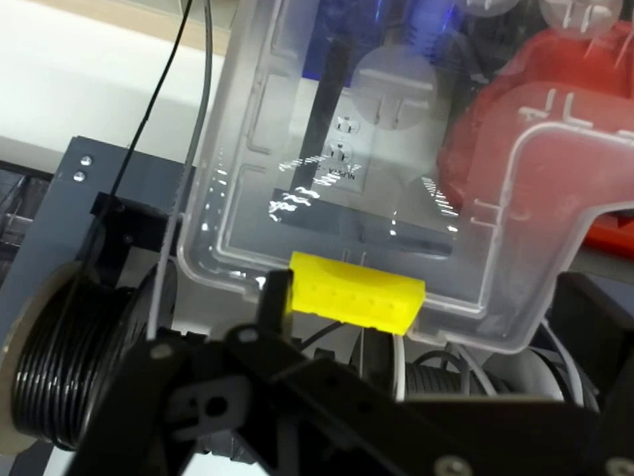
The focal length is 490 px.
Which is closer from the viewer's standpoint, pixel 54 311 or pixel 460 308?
pixel 460 308

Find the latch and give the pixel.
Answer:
(357, 293)

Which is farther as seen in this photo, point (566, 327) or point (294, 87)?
point (294, 87)

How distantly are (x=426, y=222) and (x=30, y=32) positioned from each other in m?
0.56

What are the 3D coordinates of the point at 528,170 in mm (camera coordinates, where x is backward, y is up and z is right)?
(-198, 28, 87)

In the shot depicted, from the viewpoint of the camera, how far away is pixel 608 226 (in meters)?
0.47

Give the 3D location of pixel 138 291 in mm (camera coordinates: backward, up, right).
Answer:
(-299, -33, -108)

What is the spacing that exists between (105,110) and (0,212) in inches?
6.45

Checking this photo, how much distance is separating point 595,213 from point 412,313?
8.7cm

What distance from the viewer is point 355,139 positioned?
203 mm

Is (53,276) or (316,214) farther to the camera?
(53,276)

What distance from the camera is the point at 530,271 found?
195mm

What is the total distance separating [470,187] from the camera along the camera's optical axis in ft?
0.66

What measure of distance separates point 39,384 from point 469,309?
0.25 metres

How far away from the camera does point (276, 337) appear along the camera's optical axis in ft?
0.38

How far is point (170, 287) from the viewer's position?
1.173 feet

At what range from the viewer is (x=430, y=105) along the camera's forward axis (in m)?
0.20

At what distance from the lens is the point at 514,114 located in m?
0.20
